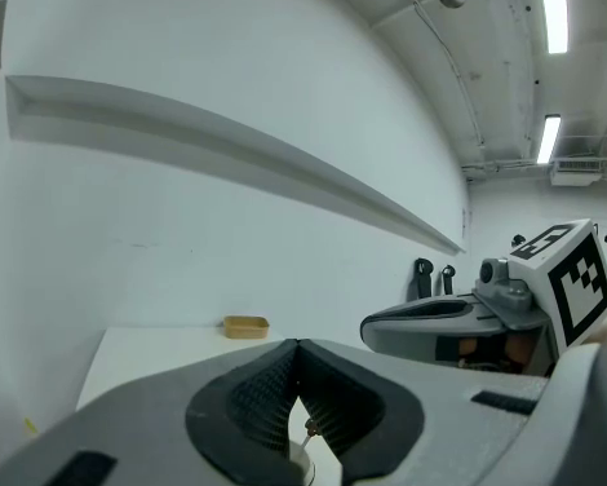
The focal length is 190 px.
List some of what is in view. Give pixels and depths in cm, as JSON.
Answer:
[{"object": "small tan box", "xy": [244, 327], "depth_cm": 65.2}]

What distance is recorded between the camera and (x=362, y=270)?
4.153 feet

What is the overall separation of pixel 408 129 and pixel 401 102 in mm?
250

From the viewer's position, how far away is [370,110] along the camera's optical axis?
1.059 m

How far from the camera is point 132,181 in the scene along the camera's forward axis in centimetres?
50.5

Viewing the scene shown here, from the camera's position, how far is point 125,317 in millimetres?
495

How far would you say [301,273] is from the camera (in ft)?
3.122

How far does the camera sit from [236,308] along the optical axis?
752 mm

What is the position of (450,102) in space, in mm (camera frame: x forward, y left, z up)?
(1858, -1894, 1790)

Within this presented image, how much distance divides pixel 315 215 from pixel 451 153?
121.28 inches

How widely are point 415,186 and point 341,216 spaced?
84.1 centimetres

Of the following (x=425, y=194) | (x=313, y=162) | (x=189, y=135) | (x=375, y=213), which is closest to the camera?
(x=189, y=135)

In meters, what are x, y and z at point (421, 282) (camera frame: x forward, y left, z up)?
(1.843, -1.226, -0.405)

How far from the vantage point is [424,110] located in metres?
1.795

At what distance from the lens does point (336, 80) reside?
2.861ft

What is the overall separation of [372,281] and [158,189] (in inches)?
53.37

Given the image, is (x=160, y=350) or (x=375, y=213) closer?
(x=160, y=350)
